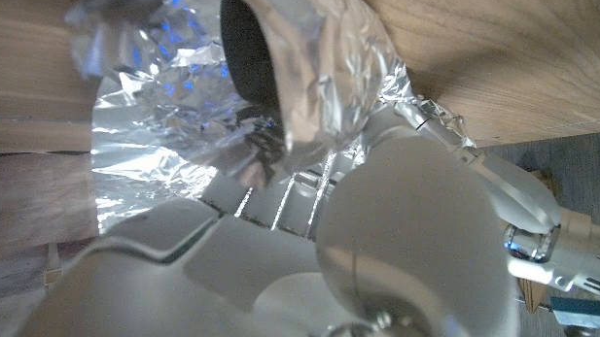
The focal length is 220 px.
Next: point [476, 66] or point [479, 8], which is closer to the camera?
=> point [479, 8]
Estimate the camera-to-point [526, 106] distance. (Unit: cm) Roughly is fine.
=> 23 centimeters
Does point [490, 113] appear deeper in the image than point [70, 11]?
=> yes
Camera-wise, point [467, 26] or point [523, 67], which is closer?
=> point [467, 26]
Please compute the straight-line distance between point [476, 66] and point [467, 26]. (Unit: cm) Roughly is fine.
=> 5 centimeters
